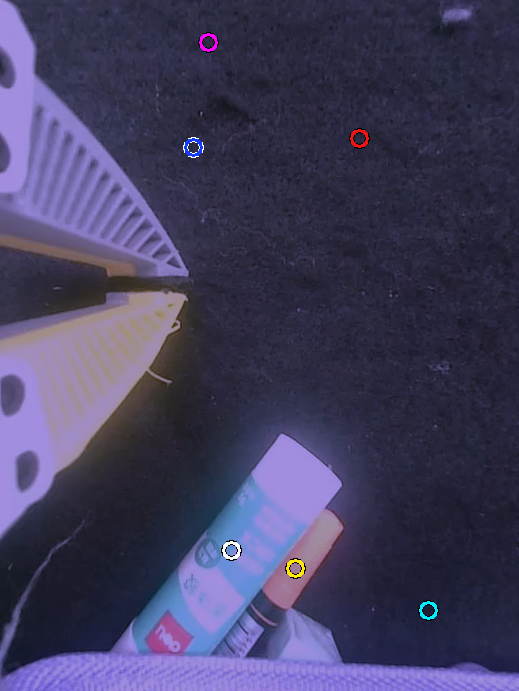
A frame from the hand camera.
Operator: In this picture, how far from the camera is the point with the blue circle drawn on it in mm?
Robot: The point with the blue circle drawn on it sits 148 millimeters from the camera.
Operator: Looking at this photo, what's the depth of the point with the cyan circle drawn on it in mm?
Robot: The distance from the camera to the point with the cyan circle drawn on it is 143 millimeters.
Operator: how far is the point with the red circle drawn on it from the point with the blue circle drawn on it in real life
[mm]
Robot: Measured in 3D, the distance from the point with the blue circle drawn on it to the point with the red circle drawn on it is 51 millimeters.
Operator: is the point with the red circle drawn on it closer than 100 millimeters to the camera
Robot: No.
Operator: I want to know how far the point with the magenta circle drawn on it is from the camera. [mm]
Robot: Judging by eye, the point with the magenta circle drawn on it is 150 millimeters from the camera.
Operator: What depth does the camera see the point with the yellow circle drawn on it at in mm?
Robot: Judging by eye, the point with the yellow circle drawn on it is 131 millimeters from the camera.
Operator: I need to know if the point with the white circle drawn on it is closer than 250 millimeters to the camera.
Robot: Yes.
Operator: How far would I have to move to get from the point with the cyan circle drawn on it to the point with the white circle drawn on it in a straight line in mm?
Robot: The Euclidean distance from the point with the cyan circle drawn on it to the point with the white circle drawn on it measures 66 millimeters.
